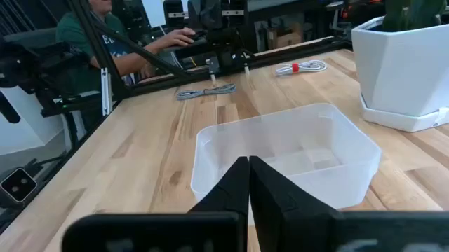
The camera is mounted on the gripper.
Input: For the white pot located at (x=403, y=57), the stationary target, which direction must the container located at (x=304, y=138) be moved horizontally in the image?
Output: right
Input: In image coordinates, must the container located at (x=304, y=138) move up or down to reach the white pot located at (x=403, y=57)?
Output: up
